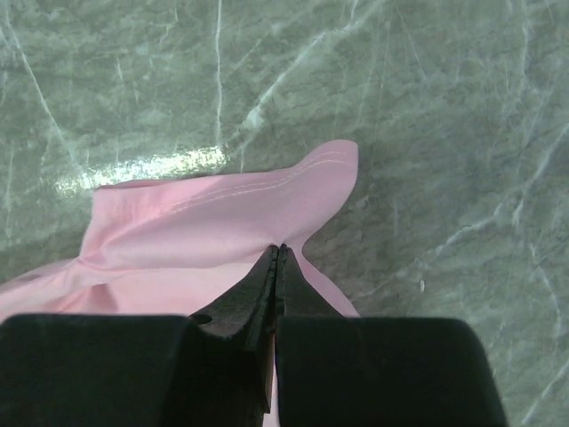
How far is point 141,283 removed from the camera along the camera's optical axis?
0.287 m

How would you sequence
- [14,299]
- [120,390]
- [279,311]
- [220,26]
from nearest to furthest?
[120,390] < [279,311] < [220,26] < [14,299]

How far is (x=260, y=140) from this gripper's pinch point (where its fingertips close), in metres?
0.138

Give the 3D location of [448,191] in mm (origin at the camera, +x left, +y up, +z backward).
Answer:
(-121, 15, -269)

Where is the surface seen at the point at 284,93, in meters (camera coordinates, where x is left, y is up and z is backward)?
(0.006, 0.088, -0.260)

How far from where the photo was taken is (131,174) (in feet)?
0.888

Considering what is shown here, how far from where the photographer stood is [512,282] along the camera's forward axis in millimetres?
279

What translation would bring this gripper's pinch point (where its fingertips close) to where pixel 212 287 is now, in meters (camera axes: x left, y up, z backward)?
(0.059, -0.043, -0.132)

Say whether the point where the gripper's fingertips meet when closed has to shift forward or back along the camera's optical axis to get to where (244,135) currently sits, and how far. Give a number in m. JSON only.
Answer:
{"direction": "forward", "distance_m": 0.116}

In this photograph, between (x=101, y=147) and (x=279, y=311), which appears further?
(x=101, y=147)

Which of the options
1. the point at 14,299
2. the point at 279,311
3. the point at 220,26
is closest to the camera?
the point at 279,311

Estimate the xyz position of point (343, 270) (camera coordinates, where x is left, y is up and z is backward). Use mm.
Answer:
(-42, -47, -280)

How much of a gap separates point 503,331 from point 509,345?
0.014 m

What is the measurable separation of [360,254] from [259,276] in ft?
0.602

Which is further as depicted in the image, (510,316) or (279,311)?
(510,316)

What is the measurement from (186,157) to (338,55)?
5.37 inches

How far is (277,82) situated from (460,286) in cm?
21.5

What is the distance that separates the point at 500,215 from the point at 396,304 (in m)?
0.107

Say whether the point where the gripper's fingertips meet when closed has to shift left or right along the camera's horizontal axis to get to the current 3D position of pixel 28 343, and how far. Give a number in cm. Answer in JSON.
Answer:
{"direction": "left", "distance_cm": 1.9}

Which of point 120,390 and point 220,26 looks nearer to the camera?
point 120,390

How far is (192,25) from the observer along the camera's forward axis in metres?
0.253

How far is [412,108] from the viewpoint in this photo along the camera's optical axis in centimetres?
26.0

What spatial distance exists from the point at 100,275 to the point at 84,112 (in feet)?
0.425

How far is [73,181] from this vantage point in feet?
0.894

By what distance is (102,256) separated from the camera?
0.917 feet

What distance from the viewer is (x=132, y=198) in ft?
0.899

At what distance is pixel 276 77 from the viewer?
0.258 meters
